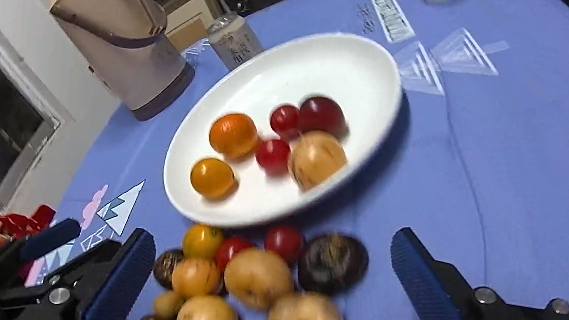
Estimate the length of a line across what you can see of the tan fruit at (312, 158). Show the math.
True size ≈ 4.0 cm
Edges: (291, 172), (339, 142)
Size in the image = √((339 − 291)² + (172 − 142)²) = 57 px
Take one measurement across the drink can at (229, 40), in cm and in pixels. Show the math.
True size ≈ 6.2 cm
Edges: (214, 51), (249, 27)
Size in the image = √((249 − 214)² + (51 − 27)²) = 42 px
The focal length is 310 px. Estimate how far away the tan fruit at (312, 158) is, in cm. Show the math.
Depth = focal length × true size ÷ size in the image = 310 × 4.0 ÷ 57 = 21.8 cm
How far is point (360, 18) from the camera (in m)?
0.41
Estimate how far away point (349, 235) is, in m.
0.19
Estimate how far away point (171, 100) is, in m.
0.55
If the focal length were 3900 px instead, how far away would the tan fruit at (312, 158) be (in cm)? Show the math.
Depth = focal length × true size ÷ size in the image = 3900 × 4.0 ÷ 57 = 273.7 cm
